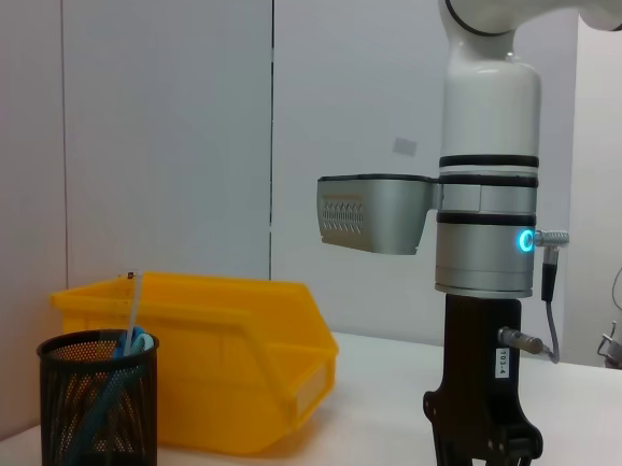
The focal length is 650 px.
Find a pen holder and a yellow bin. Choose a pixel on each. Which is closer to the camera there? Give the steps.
Pen holder: pixel (97, 394), depth ≈ 43.5 cm
Yellow bin: pixel (248, 351), depth ≈ 50.3 cm
Compare the depths: 43.5 < 50.3
Closer to the camera: pen holder
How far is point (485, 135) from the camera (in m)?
0.39
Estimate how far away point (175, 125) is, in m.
0.76
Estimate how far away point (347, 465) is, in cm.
51.6
